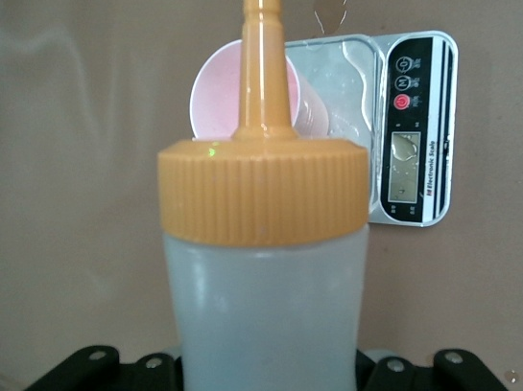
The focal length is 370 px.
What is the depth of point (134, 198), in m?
0.416
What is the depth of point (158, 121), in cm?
40.2
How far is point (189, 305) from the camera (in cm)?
8.2
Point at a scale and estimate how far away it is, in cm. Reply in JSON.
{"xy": [387, 86], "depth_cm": 28.7}
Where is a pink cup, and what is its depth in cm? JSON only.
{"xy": [214, 100], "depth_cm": 23.8}
